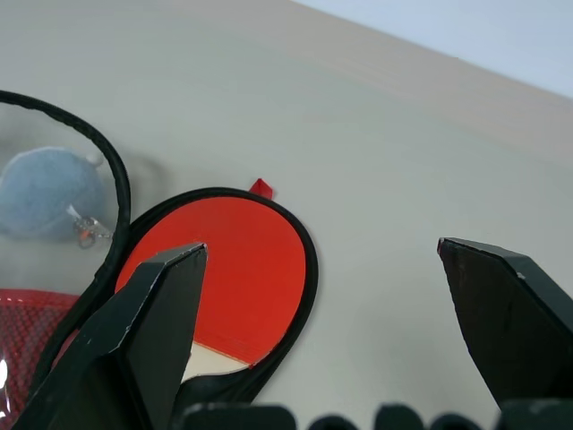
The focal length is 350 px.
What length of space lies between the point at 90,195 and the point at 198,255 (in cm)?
24.0

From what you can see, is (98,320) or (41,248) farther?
(41,248)

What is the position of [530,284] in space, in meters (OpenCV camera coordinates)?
(0.049, 0.014, 0.069)

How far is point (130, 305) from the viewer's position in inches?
2.57

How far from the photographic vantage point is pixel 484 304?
8.0 cm

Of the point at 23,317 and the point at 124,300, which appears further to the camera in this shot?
the point at 23,317

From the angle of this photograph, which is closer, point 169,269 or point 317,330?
point 169,269

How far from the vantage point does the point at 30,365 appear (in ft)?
0.77

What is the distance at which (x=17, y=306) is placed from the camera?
25.1cm

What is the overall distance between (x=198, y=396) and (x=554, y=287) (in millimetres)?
246

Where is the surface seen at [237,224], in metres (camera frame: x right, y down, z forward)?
(-0.041, 0.009, 0.331)

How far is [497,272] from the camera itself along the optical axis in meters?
0.08

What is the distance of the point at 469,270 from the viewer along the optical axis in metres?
0.09

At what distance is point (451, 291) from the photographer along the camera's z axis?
95mm

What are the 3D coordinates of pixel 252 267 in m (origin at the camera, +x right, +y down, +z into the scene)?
(-0.026, 0.046, 0.310)

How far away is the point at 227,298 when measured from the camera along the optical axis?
29.1 centimetres

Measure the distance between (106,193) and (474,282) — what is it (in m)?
0.30

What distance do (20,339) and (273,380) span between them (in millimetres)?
181

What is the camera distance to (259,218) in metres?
0.34

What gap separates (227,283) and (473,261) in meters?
0.24

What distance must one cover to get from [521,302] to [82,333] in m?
0.08
